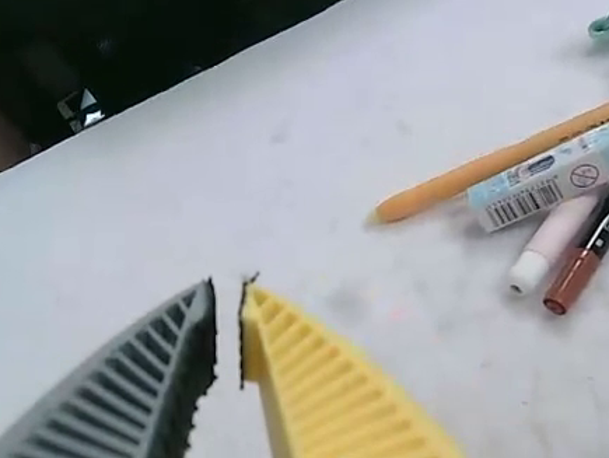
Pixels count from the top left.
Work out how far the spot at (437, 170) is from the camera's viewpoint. The camera is 30.2 cm from the spot at (437, 170).
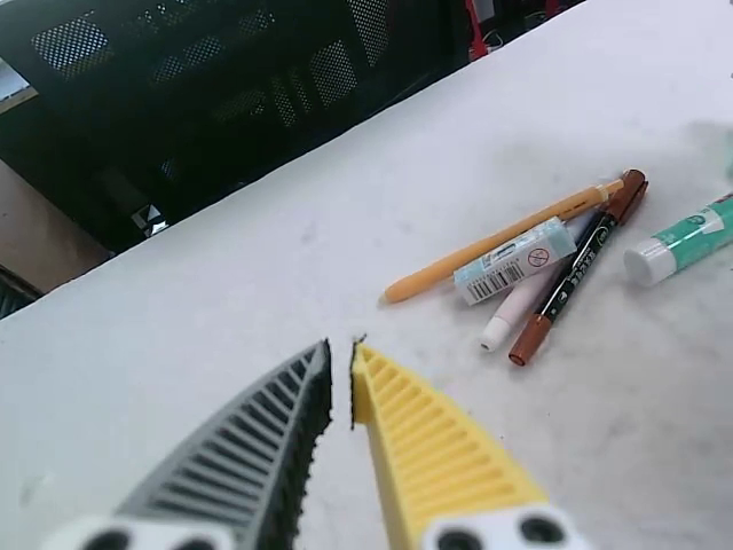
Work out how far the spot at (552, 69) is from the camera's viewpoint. The camera is 42.0 cm from the spot at (552, 69).
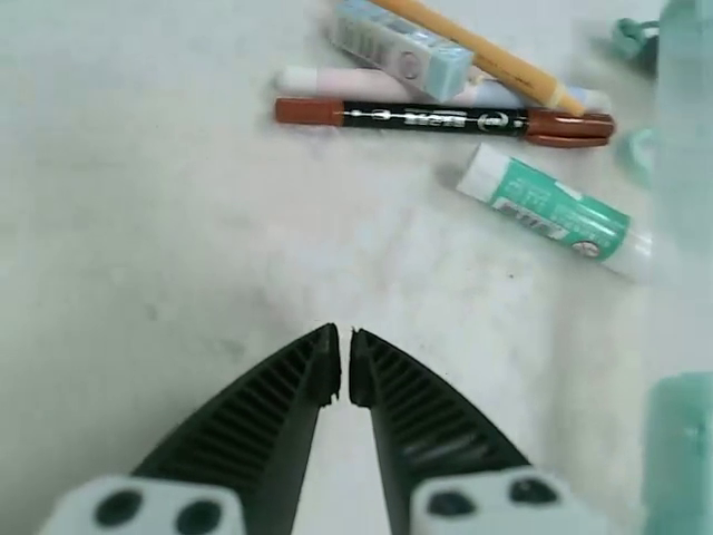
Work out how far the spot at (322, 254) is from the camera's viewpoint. The camera is 17.1 cm from the spot at (322, 254).
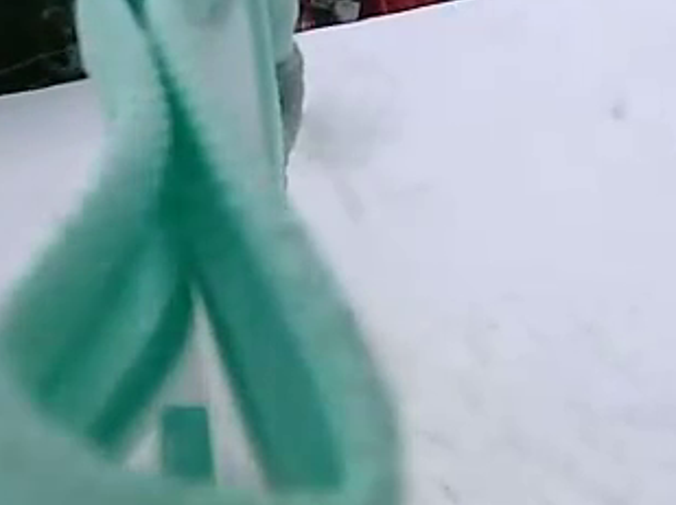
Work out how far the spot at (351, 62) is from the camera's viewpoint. The camera is 57.1 cm from the spot at (351, 62).
